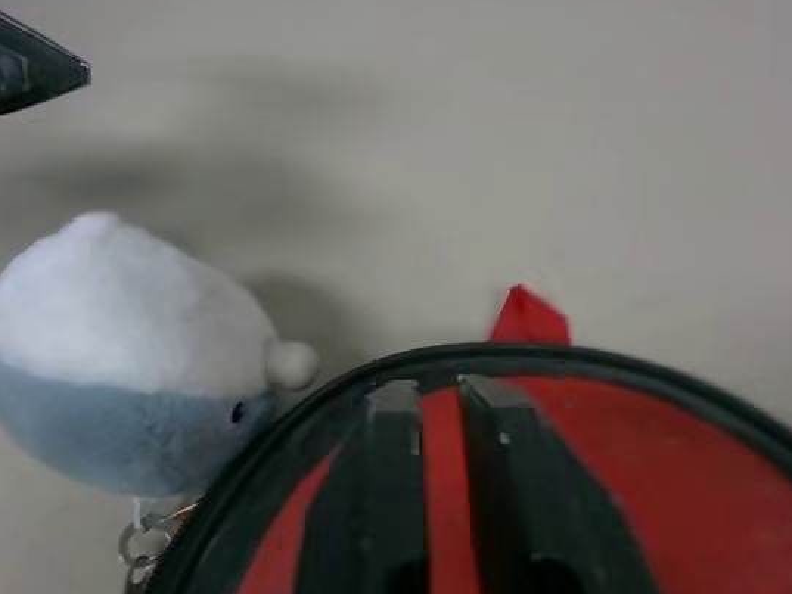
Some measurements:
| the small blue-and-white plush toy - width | 79 mm |
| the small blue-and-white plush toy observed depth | 141 mm |
